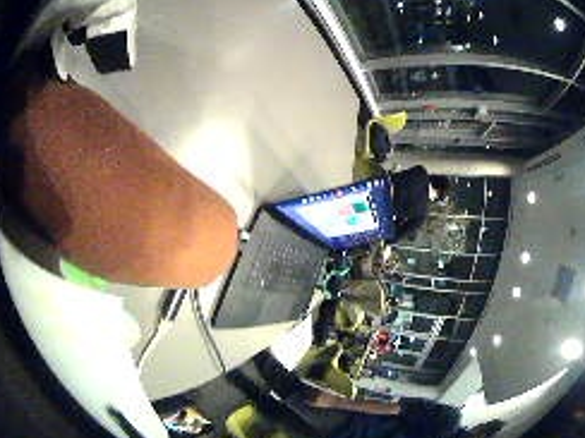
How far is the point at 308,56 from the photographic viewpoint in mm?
353

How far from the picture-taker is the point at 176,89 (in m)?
0.18

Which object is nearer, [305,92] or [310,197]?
[310,197]

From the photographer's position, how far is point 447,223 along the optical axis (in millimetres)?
3979

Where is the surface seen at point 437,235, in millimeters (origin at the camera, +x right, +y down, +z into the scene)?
(4015, 681, 4146)

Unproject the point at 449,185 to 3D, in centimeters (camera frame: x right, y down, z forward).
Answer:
(103.6, -17.1, 90.6)

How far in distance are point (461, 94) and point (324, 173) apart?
3122mm

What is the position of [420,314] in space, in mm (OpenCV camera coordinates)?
(3790, 3234, 4528)

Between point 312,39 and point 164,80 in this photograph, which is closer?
point 164,80

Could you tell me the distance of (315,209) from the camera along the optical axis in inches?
13.30

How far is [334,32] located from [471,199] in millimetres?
5503

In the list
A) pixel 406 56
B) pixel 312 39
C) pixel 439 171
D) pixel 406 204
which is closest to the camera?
pixel 312 39

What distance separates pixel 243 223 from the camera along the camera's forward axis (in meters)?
0.33

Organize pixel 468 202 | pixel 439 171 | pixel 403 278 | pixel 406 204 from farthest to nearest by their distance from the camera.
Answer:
pixel 403 278 → pixel 468 202 → pixel 439 171 → pixel 406 204

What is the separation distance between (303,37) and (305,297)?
75.9cm

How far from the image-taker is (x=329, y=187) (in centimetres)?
59.4

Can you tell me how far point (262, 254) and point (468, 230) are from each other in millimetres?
5825

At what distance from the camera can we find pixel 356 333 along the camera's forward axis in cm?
263.1

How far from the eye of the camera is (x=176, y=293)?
9.02 inches

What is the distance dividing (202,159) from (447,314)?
685.8cm

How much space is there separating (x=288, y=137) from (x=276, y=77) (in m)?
0.14

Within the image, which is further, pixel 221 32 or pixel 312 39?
pixel 312 39

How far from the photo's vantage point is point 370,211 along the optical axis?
1.132ft
